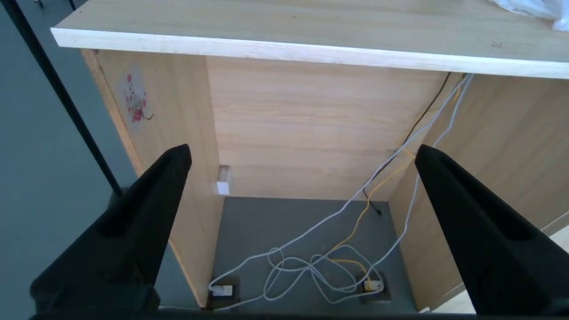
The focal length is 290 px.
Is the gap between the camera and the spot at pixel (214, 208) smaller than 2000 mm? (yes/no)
Yes.
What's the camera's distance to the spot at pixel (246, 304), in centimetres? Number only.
107.6
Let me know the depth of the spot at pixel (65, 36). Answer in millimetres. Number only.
286
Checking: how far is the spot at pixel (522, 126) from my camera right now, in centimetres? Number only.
70.4
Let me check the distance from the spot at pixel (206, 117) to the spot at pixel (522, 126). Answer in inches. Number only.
31.9
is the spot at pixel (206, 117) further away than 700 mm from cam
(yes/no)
Yes.
